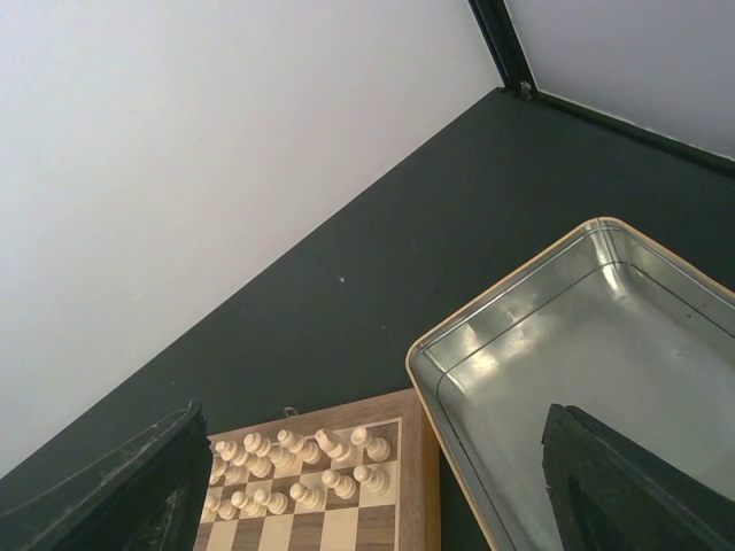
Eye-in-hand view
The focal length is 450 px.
Is the board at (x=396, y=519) within a radius of 60 cm around the gripper fingertips? Answer yes or no.
Yes.
How far would my fingertips travel in a straight line to get to the metal tray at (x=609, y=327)? Give it in centimetres.
28.7 cm.
